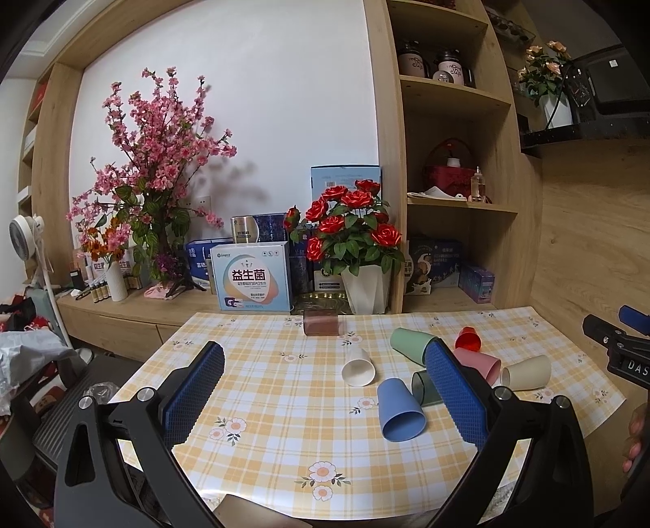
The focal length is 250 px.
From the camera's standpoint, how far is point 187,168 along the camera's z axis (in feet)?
3.312

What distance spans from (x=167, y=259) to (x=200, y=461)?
97.2 cm

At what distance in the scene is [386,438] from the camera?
12.26 inches

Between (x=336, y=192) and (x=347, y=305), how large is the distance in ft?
1.325

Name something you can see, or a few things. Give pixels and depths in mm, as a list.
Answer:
- yellow plaid tablecloth (264, 390): 445 mm
- blue cup (398, 410): 308 mm
- grey-teal cup (423, 388): 364 mm

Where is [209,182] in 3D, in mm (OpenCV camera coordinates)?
(-530, -408, 1028)

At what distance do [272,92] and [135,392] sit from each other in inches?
46.51

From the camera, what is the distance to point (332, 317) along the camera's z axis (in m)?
0.635

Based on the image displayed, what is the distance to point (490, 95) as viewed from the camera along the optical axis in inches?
20.13

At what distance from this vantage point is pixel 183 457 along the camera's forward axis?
0.264 metres

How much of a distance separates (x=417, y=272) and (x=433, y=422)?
2.113 feet

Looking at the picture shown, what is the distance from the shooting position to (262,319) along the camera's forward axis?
742 mm

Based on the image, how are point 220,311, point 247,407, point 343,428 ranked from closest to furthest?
point 343,428 → point 247,407 → point 220,311

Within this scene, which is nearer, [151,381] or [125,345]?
[151,381]

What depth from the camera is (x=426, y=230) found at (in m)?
0.995

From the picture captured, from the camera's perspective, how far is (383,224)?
640mm

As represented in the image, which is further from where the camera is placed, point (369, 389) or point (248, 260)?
point (248, 260)

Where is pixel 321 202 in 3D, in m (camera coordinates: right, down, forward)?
(-0.004, -0.183, 0.665)
